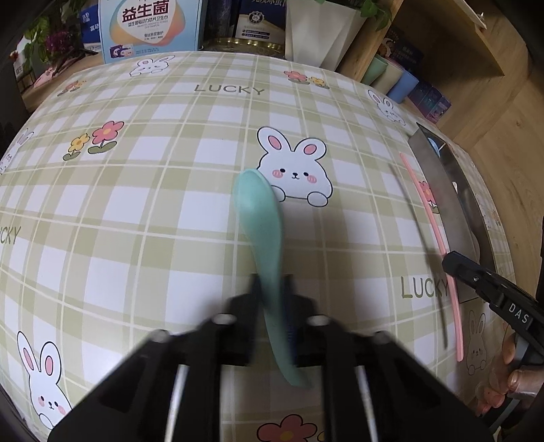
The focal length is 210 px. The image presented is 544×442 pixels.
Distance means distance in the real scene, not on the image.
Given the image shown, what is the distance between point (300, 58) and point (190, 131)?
0.341 m

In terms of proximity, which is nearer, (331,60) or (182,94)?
(182,94)

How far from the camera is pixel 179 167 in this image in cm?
15.8

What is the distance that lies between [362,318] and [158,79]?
1.247 ft

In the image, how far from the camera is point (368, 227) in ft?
0.573

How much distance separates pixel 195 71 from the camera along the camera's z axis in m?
0.243

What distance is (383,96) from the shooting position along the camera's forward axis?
0.356 metres

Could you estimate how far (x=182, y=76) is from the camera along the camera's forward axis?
230mm

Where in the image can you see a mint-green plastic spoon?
(258, 210)

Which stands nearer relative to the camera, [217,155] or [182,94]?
[217,155]

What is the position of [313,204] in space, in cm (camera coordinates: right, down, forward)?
(3.6, -1.8, 17.1)

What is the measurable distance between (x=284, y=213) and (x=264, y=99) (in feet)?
0.551

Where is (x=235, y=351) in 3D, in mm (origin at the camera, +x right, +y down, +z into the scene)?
(-13, 44, 64)

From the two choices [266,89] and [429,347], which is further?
[266,89]

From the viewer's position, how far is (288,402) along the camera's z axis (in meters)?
0.100

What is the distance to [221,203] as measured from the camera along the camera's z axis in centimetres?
15.2

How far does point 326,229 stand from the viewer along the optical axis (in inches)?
6.41

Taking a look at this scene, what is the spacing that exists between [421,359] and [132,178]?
30.5 cm
